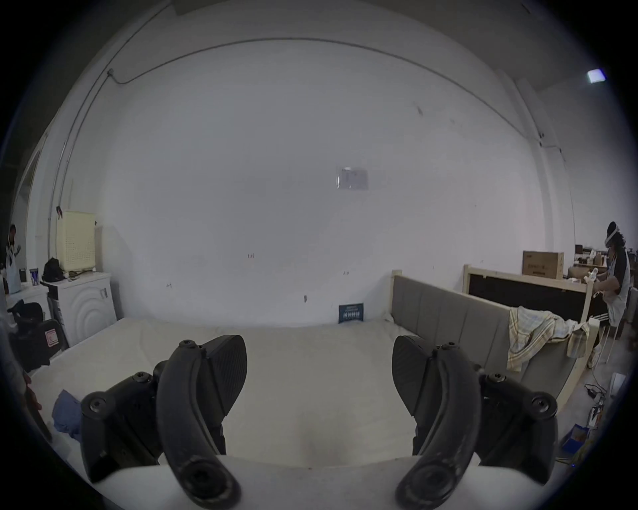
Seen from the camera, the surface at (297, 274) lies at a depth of 118.4 centimetres.
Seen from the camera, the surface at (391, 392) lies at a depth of 51.0 centimetres.
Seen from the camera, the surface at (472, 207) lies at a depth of 139.1 centimetres.
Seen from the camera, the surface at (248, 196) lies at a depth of 111.7 centimetres.
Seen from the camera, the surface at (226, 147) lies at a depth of 107.0 centimetres.
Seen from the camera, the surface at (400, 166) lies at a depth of 126.1 centimetres.
